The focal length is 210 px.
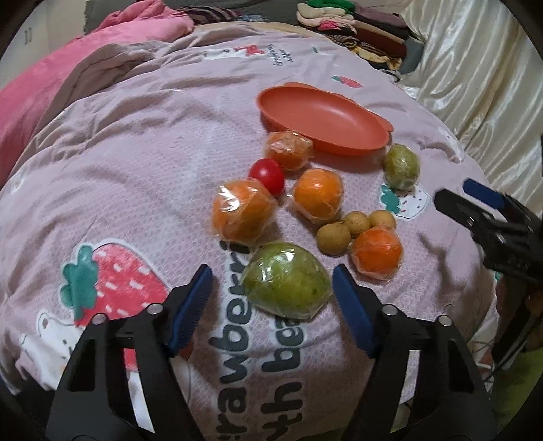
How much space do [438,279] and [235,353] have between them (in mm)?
170

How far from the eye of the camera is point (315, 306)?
10.9 centimetres

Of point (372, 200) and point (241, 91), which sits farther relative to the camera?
point (241, 91)

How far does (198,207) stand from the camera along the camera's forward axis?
0.14 m

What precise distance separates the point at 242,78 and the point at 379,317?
317 millimetres

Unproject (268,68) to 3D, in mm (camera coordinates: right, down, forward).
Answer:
(-5, -271, 309)

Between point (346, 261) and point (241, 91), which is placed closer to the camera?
point (346, 261)

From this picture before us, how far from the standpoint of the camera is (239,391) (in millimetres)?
86

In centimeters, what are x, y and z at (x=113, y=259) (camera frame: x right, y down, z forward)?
(-10.9, 2.9, 11.2)

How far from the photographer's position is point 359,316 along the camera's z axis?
75 mm

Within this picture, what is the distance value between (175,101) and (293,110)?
0.14 m

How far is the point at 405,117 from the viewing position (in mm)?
283

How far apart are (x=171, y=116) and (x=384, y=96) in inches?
15.37

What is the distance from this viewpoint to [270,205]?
129 mm

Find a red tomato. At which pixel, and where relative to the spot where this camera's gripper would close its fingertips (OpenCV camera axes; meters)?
(268, 175), offset (-0.002, -0.065, 0.020)

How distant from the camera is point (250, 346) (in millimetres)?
97

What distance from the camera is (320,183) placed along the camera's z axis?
140mm
